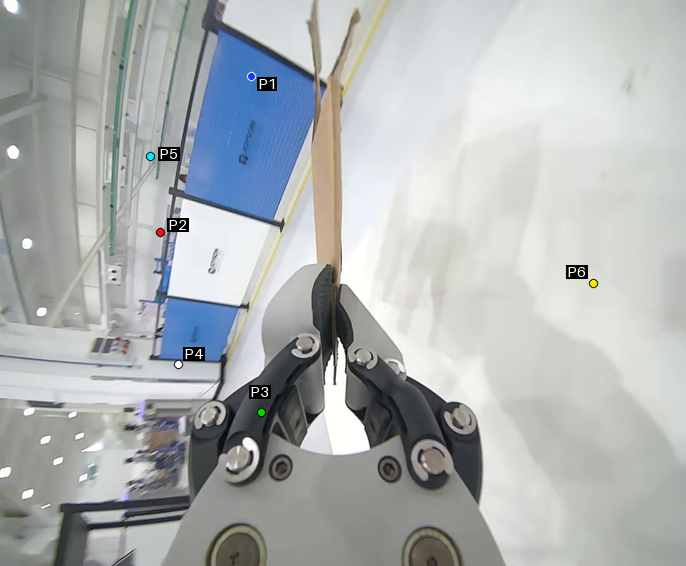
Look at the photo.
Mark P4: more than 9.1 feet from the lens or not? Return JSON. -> {"estimate": true}
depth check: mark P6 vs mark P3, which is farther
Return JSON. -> {"estimate": "mark P6"}
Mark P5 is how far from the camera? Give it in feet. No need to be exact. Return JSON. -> {"estimate_ft": 12}
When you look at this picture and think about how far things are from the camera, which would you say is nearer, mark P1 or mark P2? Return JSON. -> {"estimate": "mark P1"}
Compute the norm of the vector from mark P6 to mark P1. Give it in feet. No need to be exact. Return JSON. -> {"estimate_ft": 9}
